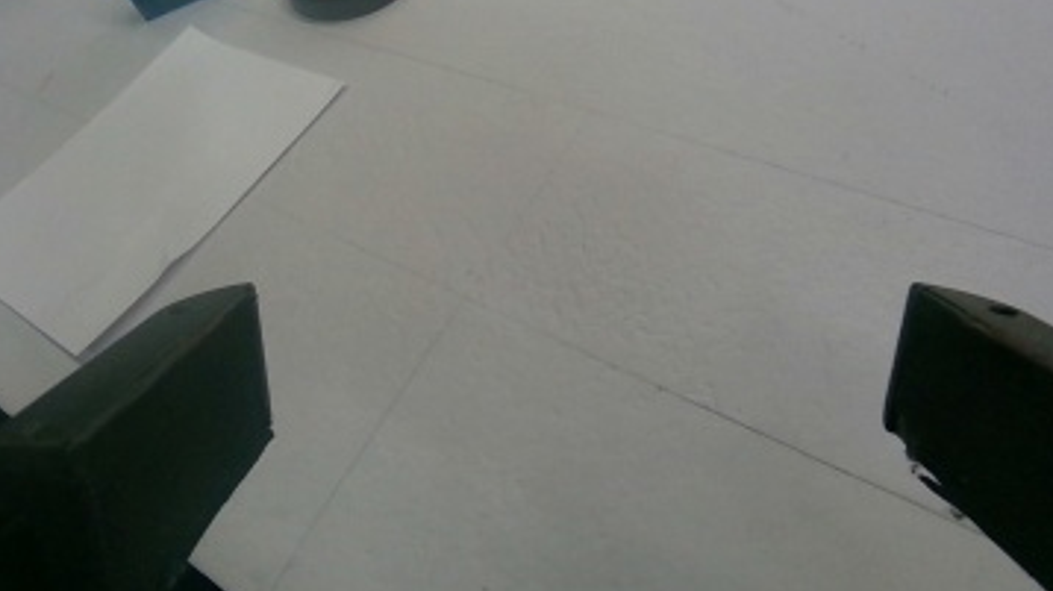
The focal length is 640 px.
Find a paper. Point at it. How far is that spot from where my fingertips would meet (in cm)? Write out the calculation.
Where the fingertips would meet: pixel (566, 303), depth ~ 11.2 cm
Paper: pixel (77, 239), depth ~ 25.4 cm
Forward = object depth - fingertip depth = 25.4 - 11.2 = 14.2 cm
Right of the fingertips ~ -18.4 cm
Down from the fingertips ~ -1.7 cm
Distance = sqrt(forward**2 + right**2 + down**2) = sqrt(14.2**2 + (-18.4)**2 + (-1.7)**2) = 23.3 cm
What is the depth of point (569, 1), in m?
0.287
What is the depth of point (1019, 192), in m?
0.202
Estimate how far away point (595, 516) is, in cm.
17.1
